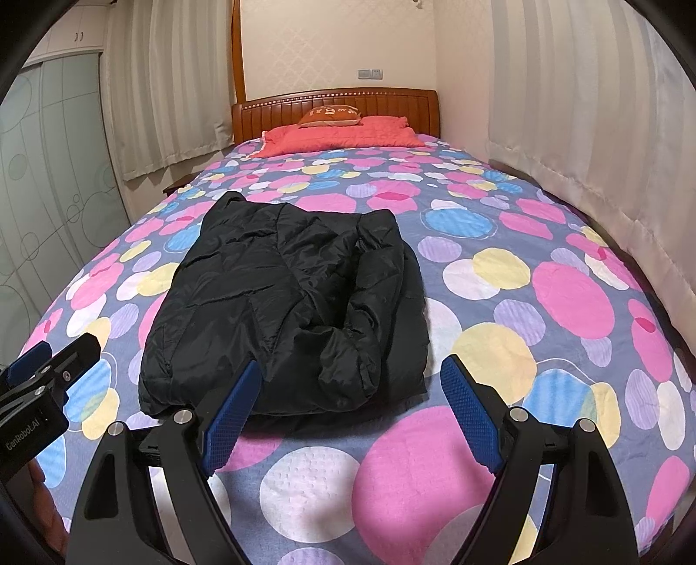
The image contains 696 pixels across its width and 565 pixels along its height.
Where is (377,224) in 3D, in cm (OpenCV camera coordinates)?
(3.2, -8.1, 31.6)

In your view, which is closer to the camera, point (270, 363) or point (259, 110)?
point (270, 363)

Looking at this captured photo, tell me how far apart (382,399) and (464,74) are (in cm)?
157.3

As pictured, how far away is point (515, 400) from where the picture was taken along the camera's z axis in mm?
214

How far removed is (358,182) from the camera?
2.368 feet

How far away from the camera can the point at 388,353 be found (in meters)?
0.22

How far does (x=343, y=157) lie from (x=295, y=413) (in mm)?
1090

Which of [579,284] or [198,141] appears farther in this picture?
[198,141]

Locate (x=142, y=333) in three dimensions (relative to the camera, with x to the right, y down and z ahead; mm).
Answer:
(-306, 62, 298)

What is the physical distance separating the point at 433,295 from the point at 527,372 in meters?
0.16

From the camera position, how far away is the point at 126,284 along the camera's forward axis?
39.2cm

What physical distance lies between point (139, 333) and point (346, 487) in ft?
1.14

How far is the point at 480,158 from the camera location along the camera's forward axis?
1.08m

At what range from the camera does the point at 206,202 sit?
2.429 ft

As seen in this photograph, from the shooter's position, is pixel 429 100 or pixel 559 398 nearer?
pixel 559 398

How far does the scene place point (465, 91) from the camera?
1027mm

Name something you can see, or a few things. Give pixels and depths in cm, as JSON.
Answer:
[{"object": "orange cushion", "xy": [331, 116], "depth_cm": 126.4}, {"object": "sleeve", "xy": [361, 313], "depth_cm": 22.9}]

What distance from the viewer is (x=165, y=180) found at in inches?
67.89
